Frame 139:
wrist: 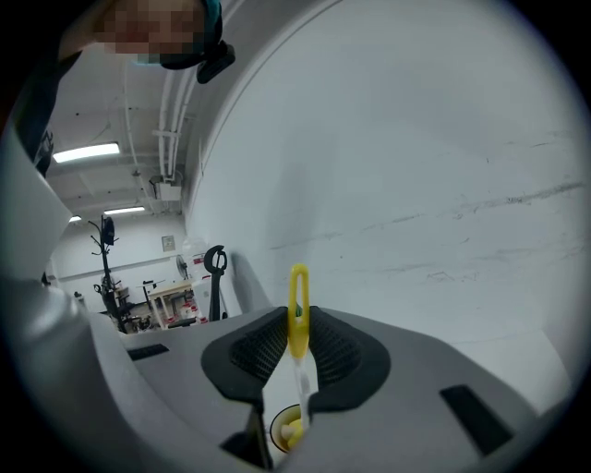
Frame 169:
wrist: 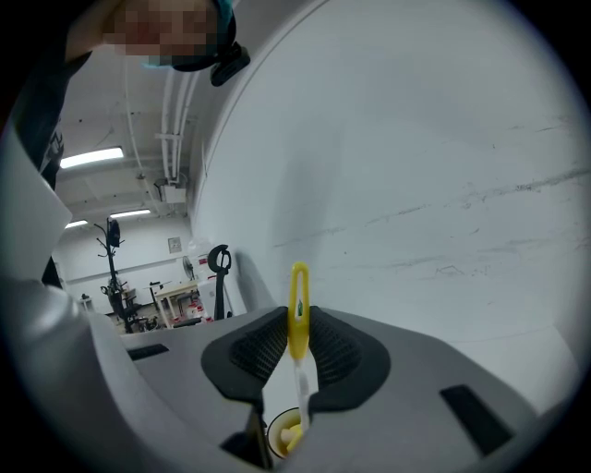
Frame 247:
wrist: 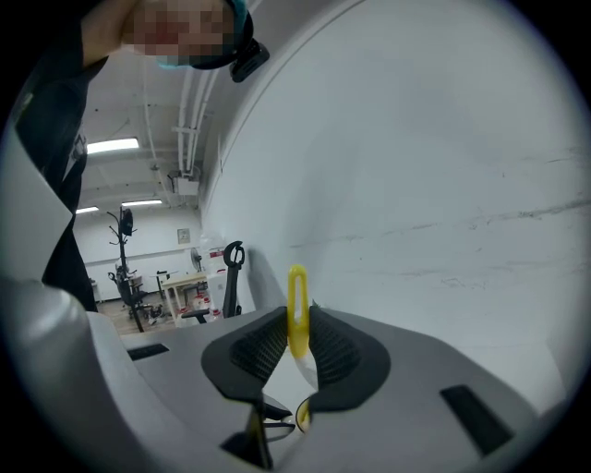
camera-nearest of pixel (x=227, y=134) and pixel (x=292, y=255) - pixel (x=292, y=255)
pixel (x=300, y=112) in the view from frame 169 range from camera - 402 mm
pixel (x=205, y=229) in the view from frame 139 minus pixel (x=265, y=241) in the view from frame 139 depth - 1064 mm
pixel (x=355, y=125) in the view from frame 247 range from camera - 352 mm
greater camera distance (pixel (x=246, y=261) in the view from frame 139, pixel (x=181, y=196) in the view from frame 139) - pixel (x=181, y=196) in the view from frame 139
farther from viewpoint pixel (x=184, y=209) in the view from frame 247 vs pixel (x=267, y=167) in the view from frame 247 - pixel (x=184, y=209) in the view from frame 247
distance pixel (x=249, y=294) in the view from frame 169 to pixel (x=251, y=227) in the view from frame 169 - 552 mm
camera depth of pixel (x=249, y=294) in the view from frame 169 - 990 mm
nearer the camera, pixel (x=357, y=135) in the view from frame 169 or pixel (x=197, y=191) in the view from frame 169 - pixel (x=357, y=135) in the view from frame 169
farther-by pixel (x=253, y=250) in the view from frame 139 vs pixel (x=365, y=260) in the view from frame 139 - 427 mm
